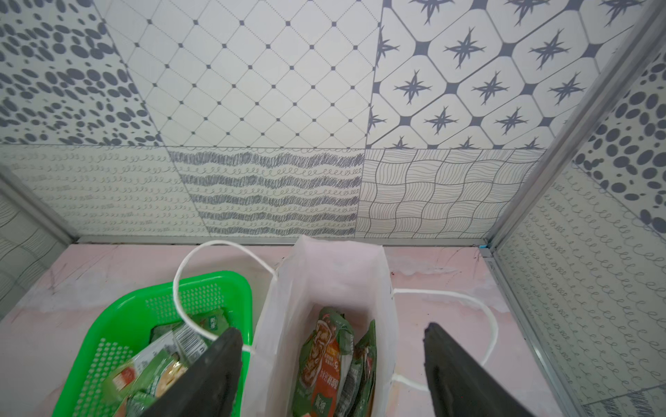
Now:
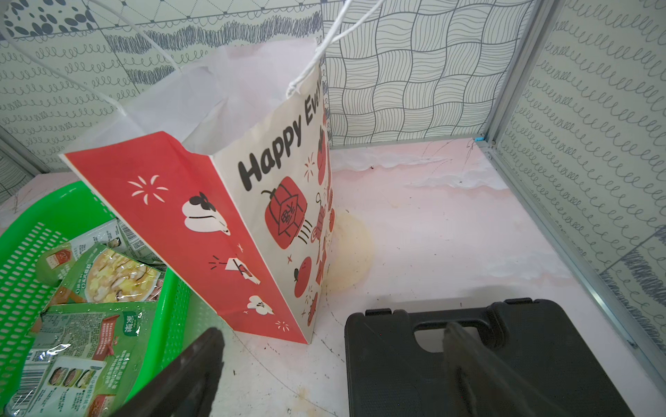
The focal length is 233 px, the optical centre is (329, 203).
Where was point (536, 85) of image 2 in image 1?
[535, 221]
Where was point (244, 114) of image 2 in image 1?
[306, 270]
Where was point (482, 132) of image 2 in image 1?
[485, 237]
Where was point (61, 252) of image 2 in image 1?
[125, 371]
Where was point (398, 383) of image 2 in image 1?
out of view
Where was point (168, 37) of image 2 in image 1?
[225, 157]
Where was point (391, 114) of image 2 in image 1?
[410, 221]
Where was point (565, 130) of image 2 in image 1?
[558, 273]
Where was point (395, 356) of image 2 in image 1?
out of view
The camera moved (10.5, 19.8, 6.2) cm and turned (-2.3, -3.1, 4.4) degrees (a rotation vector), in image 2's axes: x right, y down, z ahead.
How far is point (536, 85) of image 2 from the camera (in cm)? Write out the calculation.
Match in image 1: (535, 221)
Lens distortion: small, but non-square pixels can throw off triangulation
Depth by eye ≈ 46.0 cm
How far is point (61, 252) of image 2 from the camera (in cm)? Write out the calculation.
Match in image 1: (125, 371)
Lens distortion: small, but non-square pixels can throw off triangulation
Depth by eye ≈ 34.7 cm
